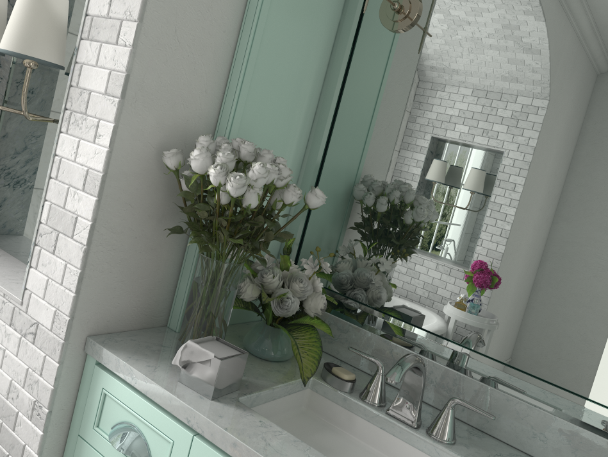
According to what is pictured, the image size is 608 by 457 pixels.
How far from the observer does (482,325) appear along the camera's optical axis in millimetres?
1708

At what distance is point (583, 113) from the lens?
1570mm

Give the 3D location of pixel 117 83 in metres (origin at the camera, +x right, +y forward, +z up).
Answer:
(-0.49, 1.47, 0.38)

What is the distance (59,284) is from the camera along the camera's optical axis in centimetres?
158

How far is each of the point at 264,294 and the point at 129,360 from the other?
41cm

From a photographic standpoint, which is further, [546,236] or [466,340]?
[466,340]

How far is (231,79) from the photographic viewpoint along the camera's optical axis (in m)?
1.73

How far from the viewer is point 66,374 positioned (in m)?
1.59

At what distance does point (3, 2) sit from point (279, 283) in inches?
50.4

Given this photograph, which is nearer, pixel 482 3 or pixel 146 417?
pixel 146 417

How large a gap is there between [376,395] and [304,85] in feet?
3.43

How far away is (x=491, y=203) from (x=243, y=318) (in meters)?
0.95

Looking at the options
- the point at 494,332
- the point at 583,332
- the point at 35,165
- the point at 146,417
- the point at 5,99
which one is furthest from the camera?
the point at 5,99

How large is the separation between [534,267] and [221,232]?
890mm

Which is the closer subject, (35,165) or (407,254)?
(407,254)

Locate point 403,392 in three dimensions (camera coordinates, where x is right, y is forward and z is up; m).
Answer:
(0.28, 1.63, -0.46)

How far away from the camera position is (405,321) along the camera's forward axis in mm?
1843

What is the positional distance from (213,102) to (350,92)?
0.53m

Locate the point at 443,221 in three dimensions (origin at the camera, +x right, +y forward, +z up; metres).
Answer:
(0.44, 1.79, 0.02)

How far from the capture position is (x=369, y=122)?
76.5 inches

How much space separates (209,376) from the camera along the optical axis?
1428mm

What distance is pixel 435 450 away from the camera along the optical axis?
153 centimetres

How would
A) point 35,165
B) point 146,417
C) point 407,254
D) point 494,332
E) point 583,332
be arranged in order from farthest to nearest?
point 35,165
point 407,254
point 494,332
point 583,332
point 146,417
